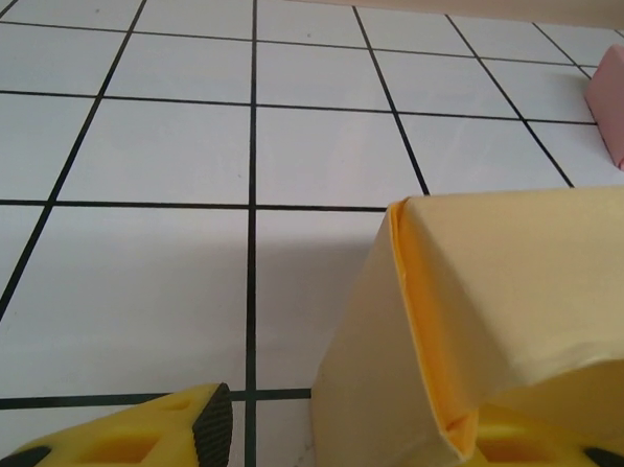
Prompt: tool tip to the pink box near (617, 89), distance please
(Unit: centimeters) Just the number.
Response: 33.5

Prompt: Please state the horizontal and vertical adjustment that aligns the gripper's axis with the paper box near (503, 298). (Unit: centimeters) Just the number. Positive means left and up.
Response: -2.7, +3.9

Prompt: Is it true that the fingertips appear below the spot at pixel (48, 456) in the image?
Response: no

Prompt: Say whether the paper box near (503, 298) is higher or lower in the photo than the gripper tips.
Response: higher

